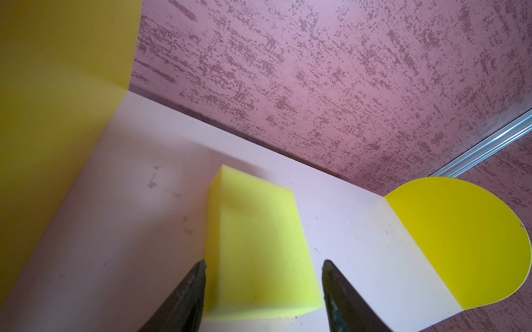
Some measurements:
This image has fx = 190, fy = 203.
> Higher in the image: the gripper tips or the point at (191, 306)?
The gripper tips.
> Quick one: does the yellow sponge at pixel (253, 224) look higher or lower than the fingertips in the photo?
Higher.
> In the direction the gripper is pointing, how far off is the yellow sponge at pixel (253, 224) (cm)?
3.3 cm.
